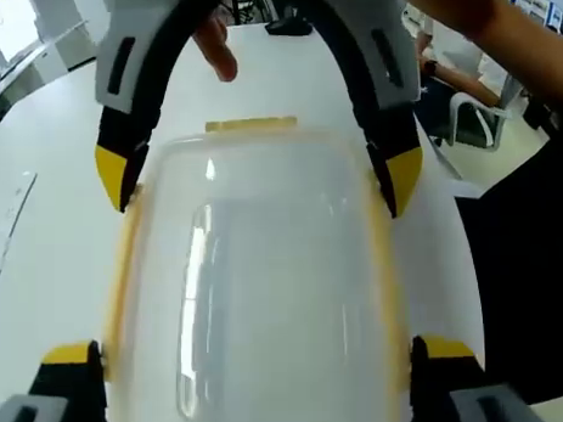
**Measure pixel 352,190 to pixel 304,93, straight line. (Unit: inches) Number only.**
6.4

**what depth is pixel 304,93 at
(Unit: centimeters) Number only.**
31.6

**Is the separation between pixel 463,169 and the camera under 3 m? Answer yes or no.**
yes

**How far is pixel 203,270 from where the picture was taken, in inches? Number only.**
7.7

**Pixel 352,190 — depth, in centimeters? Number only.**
23.3

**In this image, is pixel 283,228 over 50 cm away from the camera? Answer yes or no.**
no

